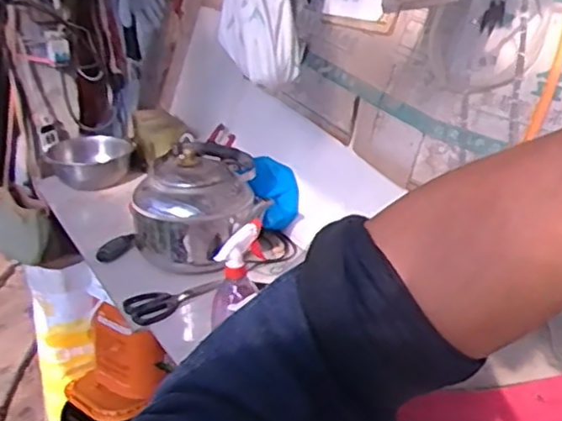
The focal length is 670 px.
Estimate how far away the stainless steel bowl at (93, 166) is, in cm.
173.7
